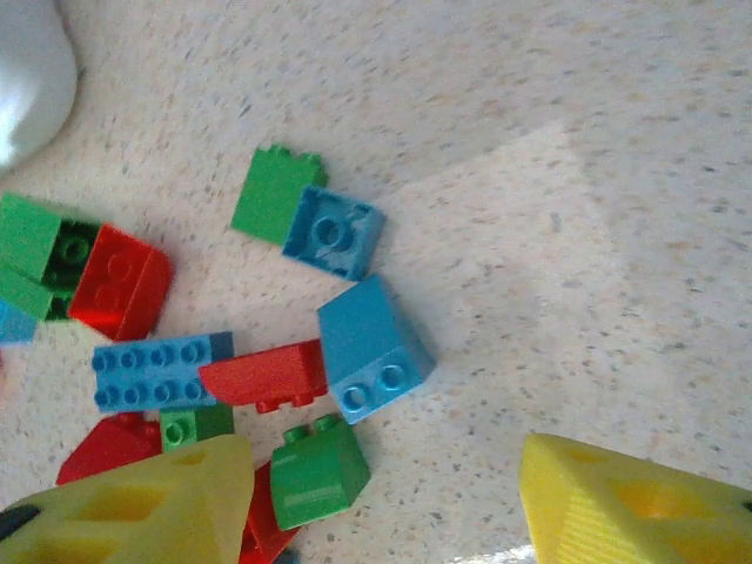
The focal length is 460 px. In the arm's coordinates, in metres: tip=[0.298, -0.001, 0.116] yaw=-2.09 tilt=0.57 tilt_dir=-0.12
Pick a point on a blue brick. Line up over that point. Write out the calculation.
Blue brick: pixel (377, 358)
Going straight down, the gripper lands at: (443, 382)
Error right in the picture ≈ -0.018 m
Error up in the picture ≈ 0.014 m
Picture right, in the arm's axes = (cos(yaw), sin(yaw)) = (cos(-2.09), sin(-2.09)) = (-0.496, -0.868)
Picture up, in the arm's axes = (-sin(yaw), cos(yaw)) = (0.868, -0.496)
Move = error right · picture right + error up · picture up = -0.018 · (-0.496, -0.868) + 0.014 · (0.868, -0.496) = (0.021, 0.009) m
Target = tip + move = (0.298, -0.001) + (0.021, 0.009) = (0.319, 0.008) m
Distance to move = √(0.021² + 0.009²) = 0.023 m
Lined up already (within 0.02 m)? 0.023 ≥ 0.02, so no
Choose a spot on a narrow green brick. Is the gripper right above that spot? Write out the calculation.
Narrow green brick: pixel (183, 428)
Going straight down, the gripper lands at: (443, 382)
Error right in the picture ≈ -0.107 m
Error up in the picture ≈ -0.018 m
Picture right, in the arm's axes = (cos(yaw), sin(yaw)) = (cos(-2.09), sin(-2.09)) = (-0.496, -0.868)
Picture up, in the arm's axes = (-sin(yaw), cos(yaw)) = (0.868, -0.496)
Move = error right · picture right + error up · picture up = -0.107 · (-0.496, -0.868) + (-0.018) · (0.868, -0.496) = (0.037, 0.102) m
Target = tip + move = (0.298, -0.001) + (0.037, 0.102) = (0.335, 0.101) m
Distance to move = √(0.037² + 0.102²) = 0.109 m
Lined up (within 0.02 m)? 0.109 ≥ 0.02, so no
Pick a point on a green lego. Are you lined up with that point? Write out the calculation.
Green lego: pixel (277, 176)
Going straight down, the gripper lands at: (443, 382)
Error right in the picture ≈ -0.067 m
Error up in the picture ≈ 0.089 m
Picture right, in the arm's axes = (cos(yaw), sin(yaw)) = (cos(-2.09), sin(-2.09)) = (-0.496, -0.868)
Picture up, in the arm's axes = (-sin(yaw), cos(yaw)) = (0.868, -0.496)
Move = error right · picture right + error up · picture up = -0.067 · (-0.496, -0.868) + 0.089 · (0.868, -0.496) = (0.110, 0.014) m
Target = tip + move = (0.298, -0.001) + (0.110, 0.014) = (0.408, 0.013) m
Distance to move = √(0.110² + 0.014²) = 0.111 m
Lined up (within 0.02 m)? 0.111 ≥ 0.02, so no
